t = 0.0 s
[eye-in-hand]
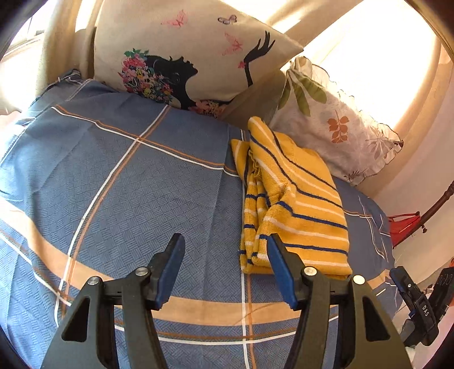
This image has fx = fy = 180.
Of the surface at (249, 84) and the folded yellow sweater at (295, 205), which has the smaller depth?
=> the folded yellow sweater at (295, 205)
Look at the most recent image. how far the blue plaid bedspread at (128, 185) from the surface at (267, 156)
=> 18.2cm
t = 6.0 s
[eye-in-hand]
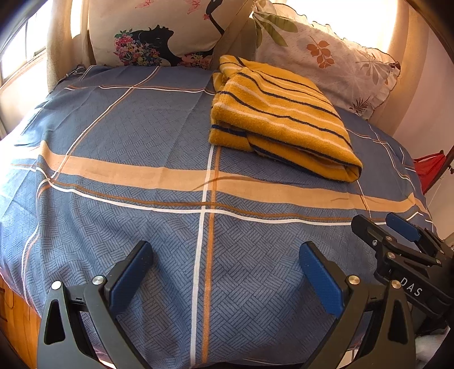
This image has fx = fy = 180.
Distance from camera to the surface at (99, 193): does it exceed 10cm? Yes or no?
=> yes
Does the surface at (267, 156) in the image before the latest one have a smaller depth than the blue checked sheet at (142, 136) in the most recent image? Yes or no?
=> no
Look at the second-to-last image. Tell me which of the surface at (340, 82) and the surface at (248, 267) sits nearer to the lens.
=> the surface at (248, 267)
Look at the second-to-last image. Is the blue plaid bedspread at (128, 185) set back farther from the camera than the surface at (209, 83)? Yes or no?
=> no
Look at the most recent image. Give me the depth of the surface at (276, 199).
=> 15.7cm
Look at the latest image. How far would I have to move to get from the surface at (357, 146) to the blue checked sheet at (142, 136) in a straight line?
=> 38.4cm
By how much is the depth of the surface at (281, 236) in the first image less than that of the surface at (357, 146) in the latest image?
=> 10.1cm
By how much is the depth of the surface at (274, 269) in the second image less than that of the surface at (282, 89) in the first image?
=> 23.0cm
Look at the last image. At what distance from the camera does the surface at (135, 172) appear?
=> 14.9cm
